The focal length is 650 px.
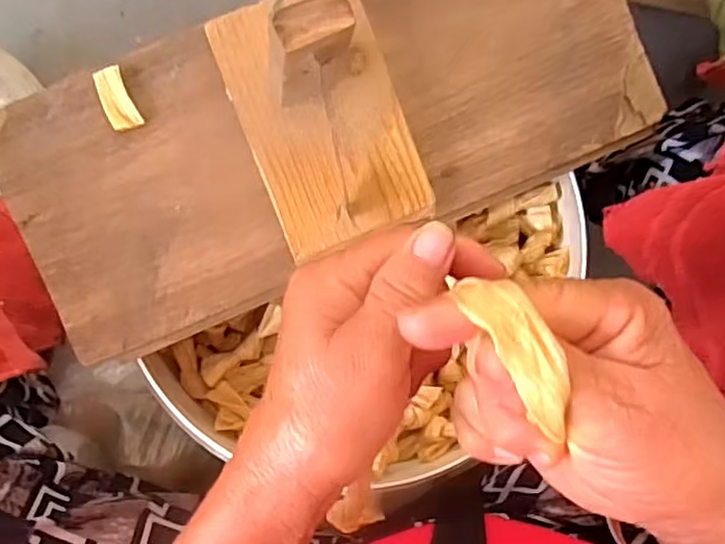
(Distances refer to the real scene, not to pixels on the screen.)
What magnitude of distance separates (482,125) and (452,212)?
55 mm

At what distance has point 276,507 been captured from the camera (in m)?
0.231

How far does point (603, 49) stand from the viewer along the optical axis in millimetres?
432

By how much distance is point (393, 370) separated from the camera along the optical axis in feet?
0.755

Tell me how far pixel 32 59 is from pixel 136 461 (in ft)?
1.554

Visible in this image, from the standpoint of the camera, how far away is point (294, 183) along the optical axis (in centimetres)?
38.9

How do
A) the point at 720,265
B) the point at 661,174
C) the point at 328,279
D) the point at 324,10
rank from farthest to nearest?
the point at 661,174
the point at 720,265
the point at 324,10
the point at 328,279

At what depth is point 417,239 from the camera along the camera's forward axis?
0.244 metres

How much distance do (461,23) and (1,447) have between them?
38.1cm

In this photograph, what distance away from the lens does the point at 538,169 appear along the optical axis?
422 mm

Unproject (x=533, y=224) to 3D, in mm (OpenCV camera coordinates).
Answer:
(118, -29, 467)

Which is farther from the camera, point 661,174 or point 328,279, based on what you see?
point 661,174

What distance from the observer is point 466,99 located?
1.380ft

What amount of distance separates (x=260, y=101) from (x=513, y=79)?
0.153m

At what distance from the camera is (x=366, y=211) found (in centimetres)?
38.9

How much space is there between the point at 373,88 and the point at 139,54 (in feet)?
0.466

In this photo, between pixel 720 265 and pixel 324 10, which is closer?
pixel 324 10

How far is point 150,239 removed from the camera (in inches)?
15.72

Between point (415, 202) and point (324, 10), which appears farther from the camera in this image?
point (415, 202)

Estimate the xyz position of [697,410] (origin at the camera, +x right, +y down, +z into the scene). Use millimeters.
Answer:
(105, 44, 202)

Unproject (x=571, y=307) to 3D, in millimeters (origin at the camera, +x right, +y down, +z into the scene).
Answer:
(68, 13, 214)

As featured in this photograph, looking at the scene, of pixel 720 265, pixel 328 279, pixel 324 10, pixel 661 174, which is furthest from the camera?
pixel 661 174

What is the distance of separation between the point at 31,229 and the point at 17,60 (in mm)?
392
